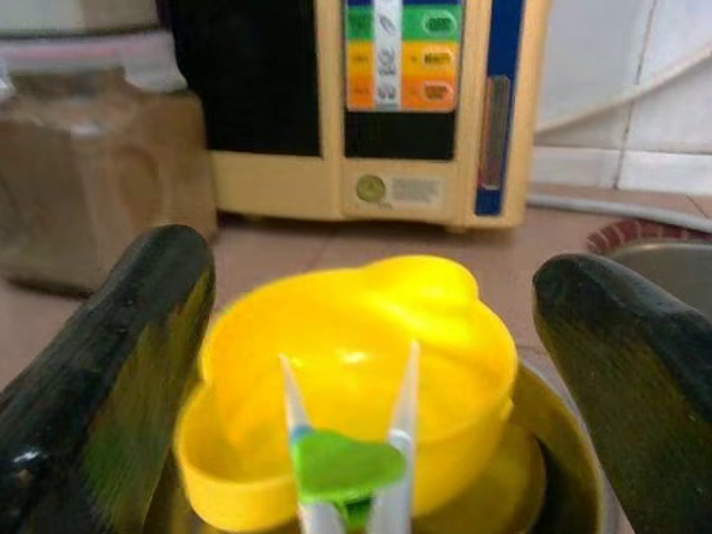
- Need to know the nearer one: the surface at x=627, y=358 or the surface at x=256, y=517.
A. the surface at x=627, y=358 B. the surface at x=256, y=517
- A.
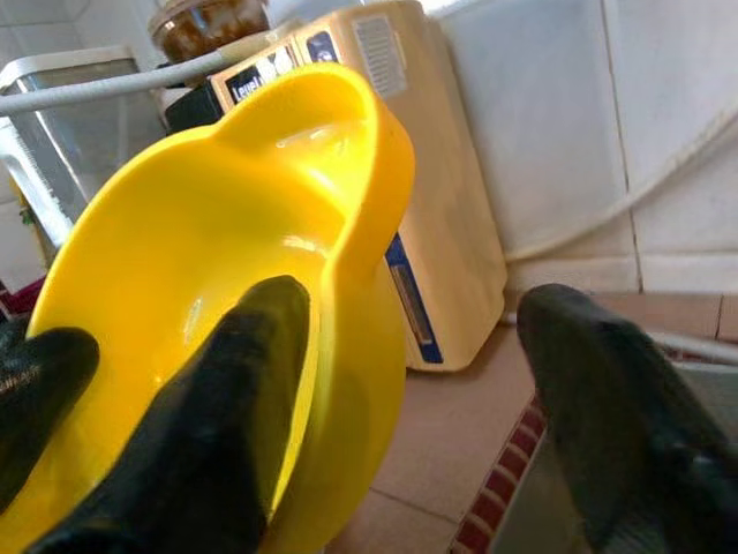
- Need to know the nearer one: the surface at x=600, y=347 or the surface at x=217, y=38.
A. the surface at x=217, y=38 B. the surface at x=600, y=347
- B.
